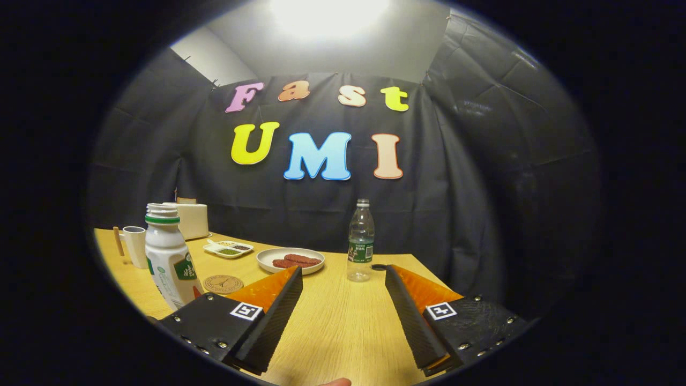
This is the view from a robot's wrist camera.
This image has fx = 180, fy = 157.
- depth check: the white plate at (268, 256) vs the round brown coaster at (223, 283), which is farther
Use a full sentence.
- Of the white plate at (268, 256) and the round brown coaster at (223, 283), the one farther from the camera is the white plate.
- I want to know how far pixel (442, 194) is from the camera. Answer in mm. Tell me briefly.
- The camera is separated from pixel (442, 194) by 787 millimeters.
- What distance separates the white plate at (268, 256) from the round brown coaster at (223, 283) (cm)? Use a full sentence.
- The 3D distance between the white plate at (268, 256) and the round brown coaster at (223, 283) comes to 22.9 centimeters.
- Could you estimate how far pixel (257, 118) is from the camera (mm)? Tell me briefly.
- The range from the camera to pixel (257, 118) is 929 millimeters.
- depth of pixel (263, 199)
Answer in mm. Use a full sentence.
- Seen from the camera, pixel (263, 199) lies at a depth of 872 millimeters.
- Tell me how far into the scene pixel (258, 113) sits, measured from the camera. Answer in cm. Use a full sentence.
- From the viewpoint of this photo, pixel (258, 113) is 93.3 centimeters away.
